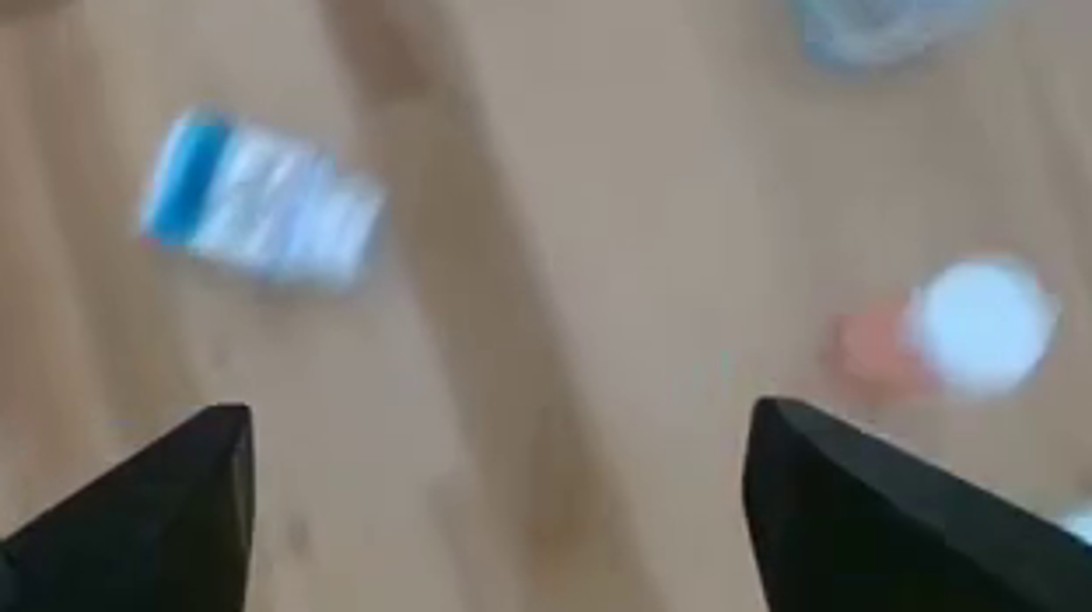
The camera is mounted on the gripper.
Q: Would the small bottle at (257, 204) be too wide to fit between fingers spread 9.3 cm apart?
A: Nope
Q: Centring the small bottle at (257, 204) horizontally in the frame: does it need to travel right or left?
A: Right
